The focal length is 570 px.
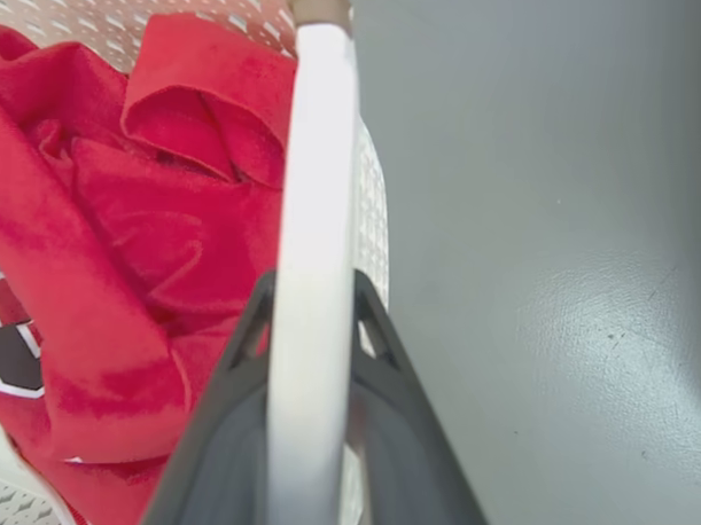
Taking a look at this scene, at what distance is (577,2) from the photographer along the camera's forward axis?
0.22 m

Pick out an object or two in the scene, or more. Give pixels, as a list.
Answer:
- white handle [310,151]

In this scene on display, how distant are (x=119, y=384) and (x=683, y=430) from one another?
7.44 inches

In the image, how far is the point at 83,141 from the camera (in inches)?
7.08

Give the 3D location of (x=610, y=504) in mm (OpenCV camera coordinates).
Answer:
(91, 85, 208)

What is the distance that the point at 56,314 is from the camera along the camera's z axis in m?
0.16

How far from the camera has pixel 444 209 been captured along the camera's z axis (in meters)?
0.22

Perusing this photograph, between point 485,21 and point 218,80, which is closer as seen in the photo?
point 218,80

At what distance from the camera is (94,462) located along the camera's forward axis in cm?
16.7

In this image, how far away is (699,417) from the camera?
0.678ft

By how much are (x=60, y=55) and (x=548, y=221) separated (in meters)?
0.18

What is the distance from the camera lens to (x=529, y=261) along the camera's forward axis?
0.695 feet

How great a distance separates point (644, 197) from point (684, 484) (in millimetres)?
100

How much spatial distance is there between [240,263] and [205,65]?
6.3 cm

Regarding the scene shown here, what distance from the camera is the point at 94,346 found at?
0.16m

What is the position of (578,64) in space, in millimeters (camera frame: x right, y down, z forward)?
(84, -73, 212)

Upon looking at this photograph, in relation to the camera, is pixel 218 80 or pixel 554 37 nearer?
pixel 218 80
